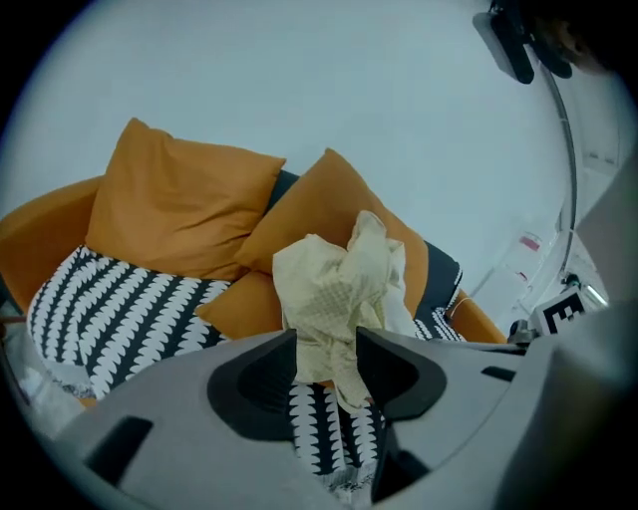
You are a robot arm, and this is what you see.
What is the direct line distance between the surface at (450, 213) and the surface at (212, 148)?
92.0 cm.
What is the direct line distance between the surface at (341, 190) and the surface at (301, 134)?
28.2 cm.
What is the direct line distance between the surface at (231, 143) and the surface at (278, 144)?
16.7 cm.
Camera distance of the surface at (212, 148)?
27.3 cm.
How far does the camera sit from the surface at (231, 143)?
40.1 cm.
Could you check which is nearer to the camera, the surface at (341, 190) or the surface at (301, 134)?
The surface at (341, 190).
